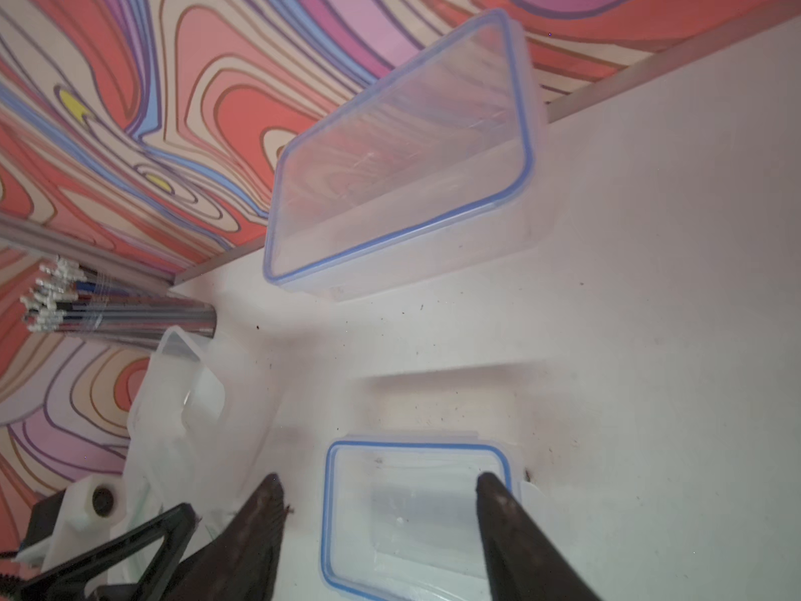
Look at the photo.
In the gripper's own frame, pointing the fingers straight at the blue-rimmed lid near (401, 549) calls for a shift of 0.017 metres right and 0.180 metres down.
